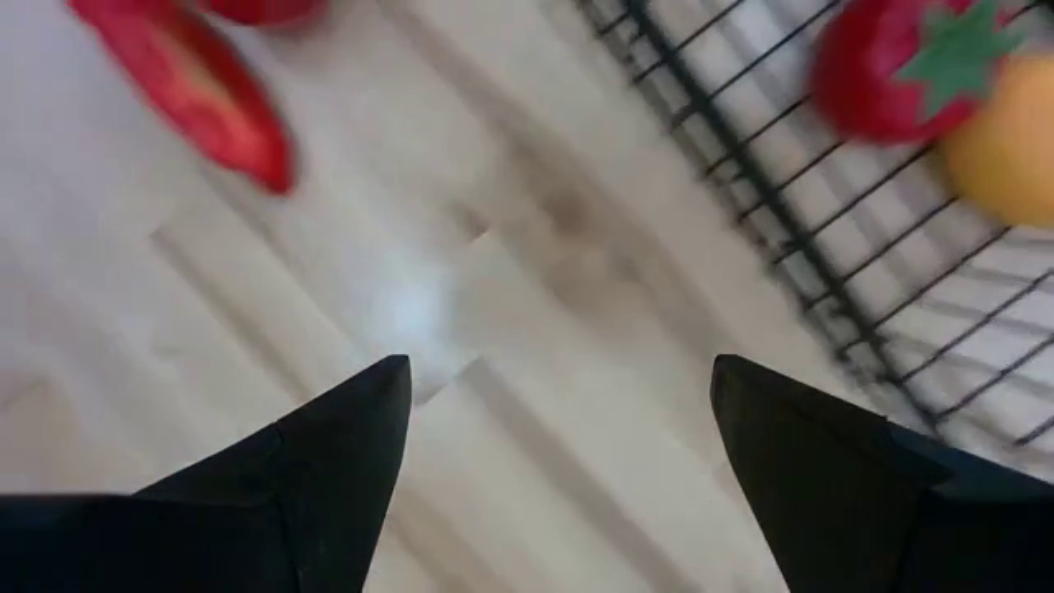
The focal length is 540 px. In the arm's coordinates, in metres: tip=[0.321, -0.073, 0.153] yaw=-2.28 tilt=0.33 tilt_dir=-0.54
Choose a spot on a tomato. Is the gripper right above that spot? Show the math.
Tomato: at (909, 51)
Going straight down, the gripper lands at: (563, 317)
Error right in the picture ≈ 0.129 m
Error up in the picture ≈ 0.106 m
Picture right, in the arm's axes = (cos(yaw), sin(yaw)) = (cos(-2.28), sin(-2.28)) = (-0.651, -0.759)
Picture up, in the arm's axes = (-sin(yaw), cos(yaw)) = (0.759, -0.651)
Move = error right * picture right + error up * picture up = 0.129 * (-0.651, -0.759) + 0.106 * (0.759, -0.651) = (-0.004, -0.167) m
Goal = tip + move = (0.321, -0.073) + (-0.004, -0.167) = (0.317, -0.240) m
Distance to move = sqrt((-0.004)^2 + (-0.167)^2) = 0.167 m
Lined up (within 0.02 m)? 0.167 >= 0.02, so no
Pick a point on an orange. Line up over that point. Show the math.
Orange: at (997, 150)
Going straight down, the gripper lands at: (563, 317)
Error right in the picture ≈ 0.176 m
Error up in the picture ≈ 0.072 m
Picture right, in the arm's axes = (cos(yaw), sin(yaw)) = (cos(-2.28), sin(-2.28)) = (-0.651, -0.759)
Picture up, in the arm's axes = (-sin(yaw), cos(yaw)) = (0.759, -0.651)
Move = error right * picture right + error up * picture up = 0.176 * (-0.651, -0.759) + 0.072 * (0.759, -0.651) = (-0.060, -0.180) m
Goal = tip + move = (0.321, -0.073) + (-0.060, -0.180) = (0.261, -0.253) m
Distance to move = sqrt((-0.060)^2 + (-0.180)^2) = 0.190 m
Lined up before the move (within 0.02 m)? 0.190 >= 0.02, so no
